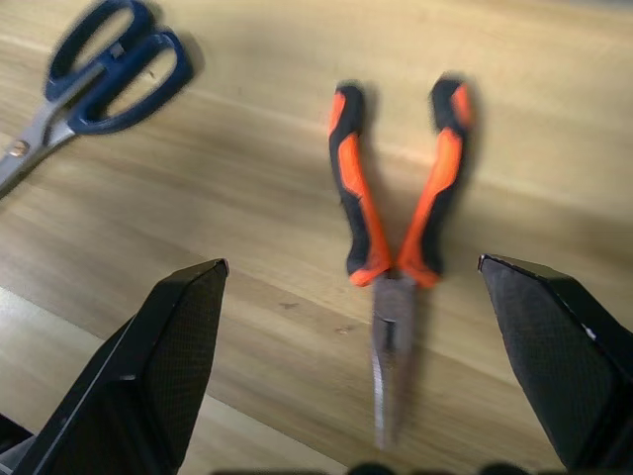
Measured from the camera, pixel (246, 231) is 192 millimeters away.
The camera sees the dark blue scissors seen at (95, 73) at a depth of 220 millimeters.
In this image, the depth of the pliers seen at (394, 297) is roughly 164 millimeters.
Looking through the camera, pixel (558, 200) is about 166 millimeters away.
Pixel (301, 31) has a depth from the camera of 207 millimeters.
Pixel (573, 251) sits 161 millimeters from the camera.
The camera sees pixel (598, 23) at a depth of 178 millimeters.
